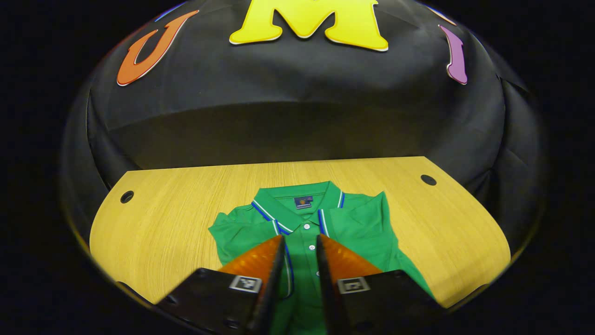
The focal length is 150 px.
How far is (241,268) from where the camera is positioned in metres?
0.068

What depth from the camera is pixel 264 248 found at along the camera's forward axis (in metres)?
0.104

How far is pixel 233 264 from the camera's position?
7.2 centimetres

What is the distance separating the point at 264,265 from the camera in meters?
0.075

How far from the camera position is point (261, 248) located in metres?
0.104
